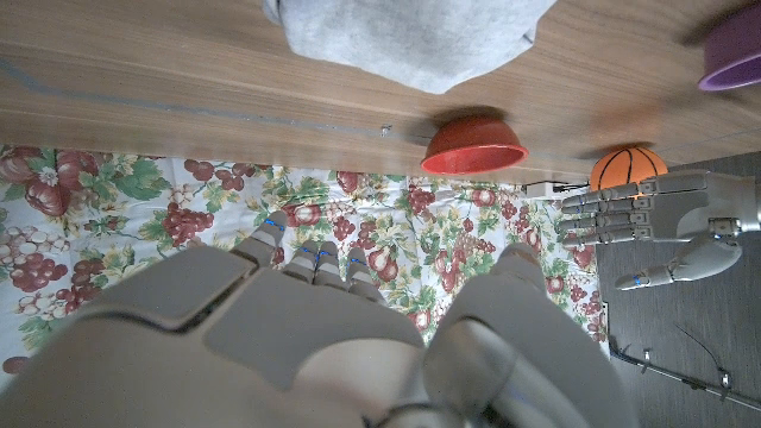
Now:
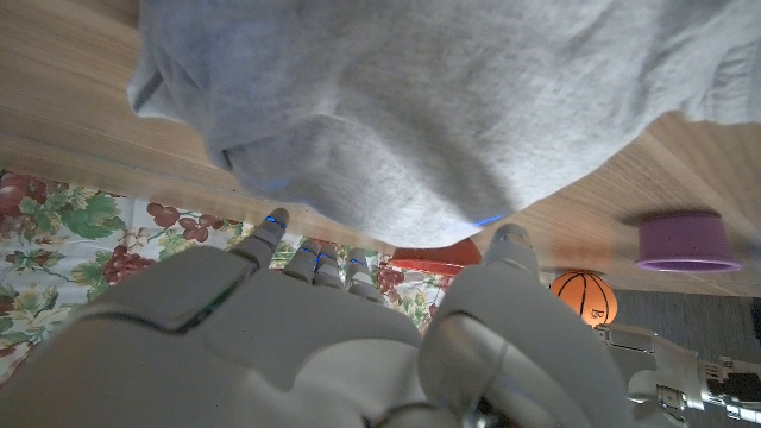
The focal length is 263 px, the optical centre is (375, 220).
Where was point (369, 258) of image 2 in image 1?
[397, 183]
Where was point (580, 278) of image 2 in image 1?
[625, 153]
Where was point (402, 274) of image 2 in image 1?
[432, 193]
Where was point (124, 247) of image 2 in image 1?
[175, 204]
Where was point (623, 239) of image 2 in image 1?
[682, 75]
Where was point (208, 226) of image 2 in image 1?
[242, 175]
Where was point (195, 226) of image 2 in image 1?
[230, 176]
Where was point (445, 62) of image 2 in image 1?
out of view
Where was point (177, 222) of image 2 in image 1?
[214, 175]
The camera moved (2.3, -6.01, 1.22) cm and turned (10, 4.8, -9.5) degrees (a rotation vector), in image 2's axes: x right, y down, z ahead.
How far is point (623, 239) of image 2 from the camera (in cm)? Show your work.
Match in image 1: (682, 75)
Lens distortion: small, but non-square pixels can throw off triangulation
Estimated depth ~ 32.5 cm
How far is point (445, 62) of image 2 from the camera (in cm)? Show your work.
Match in image 1: out of view, so can't triangulate
Estimated depth ~ 8.0 cm
